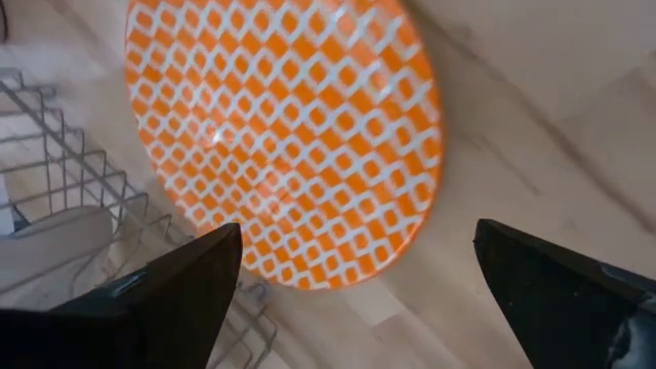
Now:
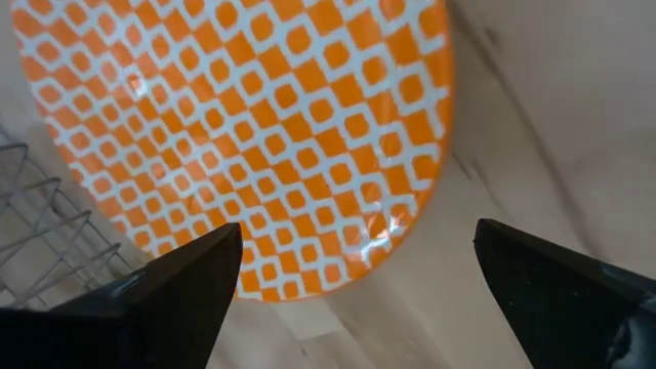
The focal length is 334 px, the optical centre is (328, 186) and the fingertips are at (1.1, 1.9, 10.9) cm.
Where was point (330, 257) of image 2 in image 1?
[378, 240]
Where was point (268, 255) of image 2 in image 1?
[329, 249]
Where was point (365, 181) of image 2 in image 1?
[392, 169]
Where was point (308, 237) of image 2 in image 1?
[357, 227]
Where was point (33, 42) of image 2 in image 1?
[144, 118]
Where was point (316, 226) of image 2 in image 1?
[361, 216]
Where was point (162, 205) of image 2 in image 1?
[243, 222]
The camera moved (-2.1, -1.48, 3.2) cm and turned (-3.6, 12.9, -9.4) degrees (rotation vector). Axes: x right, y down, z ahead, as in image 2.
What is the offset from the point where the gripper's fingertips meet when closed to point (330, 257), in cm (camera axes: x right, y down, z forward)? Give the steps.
In image 1: (378, 240)
Lens distortion: small
With the camera's turn undone = (378, 240) rotated by (3.6, -12.9, 9.4) degrees = (295, 220)
Disparity in y = 220 - 257 = -37 px
Pixels from centre = 220 - 186 = 34 px
Depth = (focal length * move down - pixels from centre * move ahead) / disparity = (334 * (-1.48) - 34 * 3.2) / (-37) = (-494.32 - 108.8) / (-37) = -603.12 / (-37) = 16.3 cm
Right of the camera = (x - centre x) * depth / focal length = (330 - 328) * 16.3 / 334 = 0.1 cm
Down from the camera = (y - centre y) * depth / focal length = (257 - 186) * 16.3 / 334 = 3.5 cm
Offset = (right, down, depth) - fingertips = (0.1, 3.5, 16.3) - (1.1, 1.9, 10.9) = (-1.0, 1.6, 5.4) cm
If I closed now, would that point be between the fingertips? no
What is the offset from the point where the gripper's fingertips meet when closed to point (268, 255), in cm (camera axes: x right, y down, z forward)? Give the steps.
In image 1: (329, 249)
Lens distortion: small
With the camera's turn undone = (329, 249) rotated by (3.6, -12.9, 9.4) degrees = (244, 222)
Disparity in y = 222 - 255 = -33 px
Pixels from centre = 222 - 186 = 36 px
Depth = (focal length * move down - pixels from centre * move ahead) / disparity = (334 * (-1.48) - 36 * 3.2) / (-33) = (-494.32 - 115.2) / (-33) = -609.52 / (-33) = 18.5 cm
Right of the camera = (x - centre x) * depth / focal length = (268 - 328) * 18.5 / 334 = -3.3 cm
Down from the camera = (y - centre y) * depth / focal length = (255 - 186) * 18.5 / 334 = 3.8 cm
Offset = (right, down, depth) - fingertips = (-3.3, 3.8, 18.5) - (1.1, 1.9, 10.9) = (-4.4, 1.9, 7.6) cm
If I closed now, would that point be between the fingertips? no
